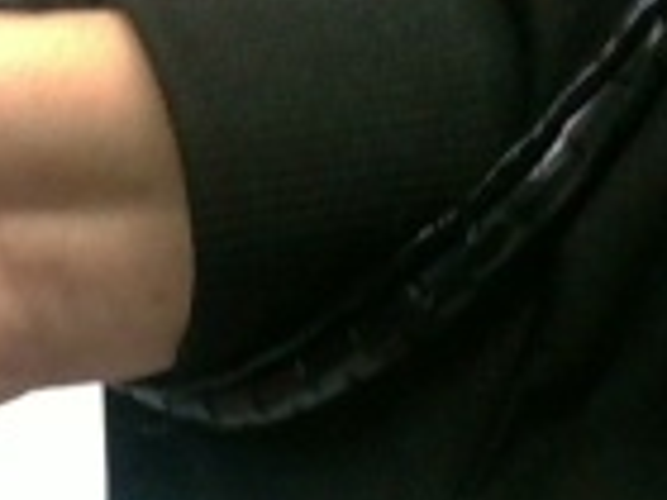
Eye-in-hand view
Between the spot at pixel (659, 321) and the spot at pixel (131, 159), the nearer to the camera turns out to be the spot at pixel (131, 159).
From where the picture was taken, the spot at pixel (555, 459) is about 183 millimetres away.
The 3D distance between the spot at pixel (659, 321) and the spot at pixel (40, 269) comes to 104 millimetres.
